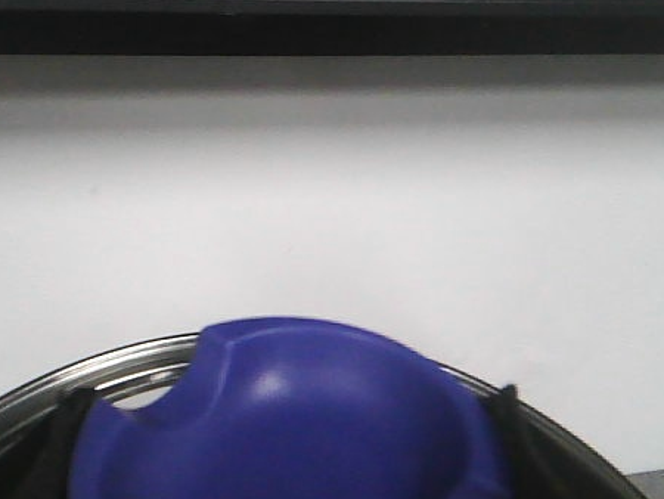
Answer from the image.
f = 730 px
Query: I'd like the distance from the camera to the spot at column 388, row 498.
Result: 10.4 cm.
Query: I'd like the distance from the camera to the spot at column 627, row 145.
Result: 42.5 cm.
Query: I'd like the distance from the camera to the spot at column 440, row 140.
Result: 39.4 cm.
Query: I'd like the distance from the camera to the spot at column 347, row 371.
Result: 11.5 cm.
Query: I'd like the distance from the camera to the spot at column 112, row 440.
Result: 9.7 cm.
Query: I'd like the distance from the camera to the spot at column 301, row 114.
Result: 36.8 cm.
